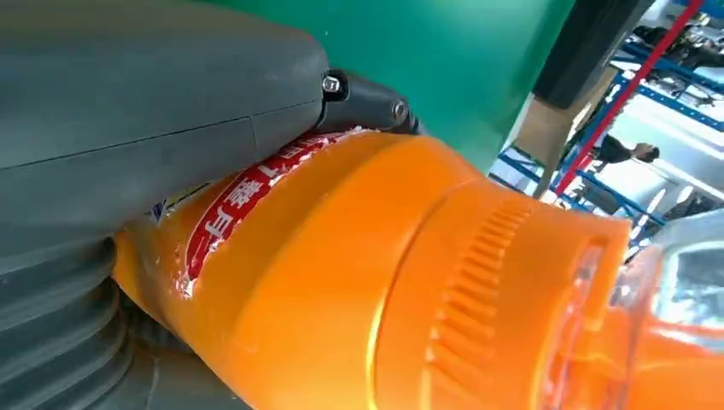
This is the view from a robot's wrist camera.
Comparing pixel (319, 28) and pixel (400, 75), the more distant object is pixel (400, 75).
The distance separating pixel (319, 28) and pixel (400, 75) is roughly 15 cm.
